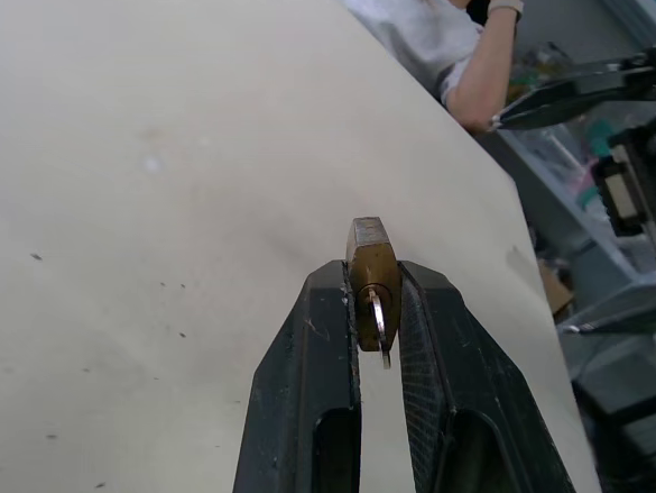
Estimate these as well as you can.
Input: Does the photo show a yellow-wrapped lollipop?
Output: no
Input: Where in the image do you see a key, and how far from the camera (in cm)?
Output: column 378, row 320, 9.1 cm
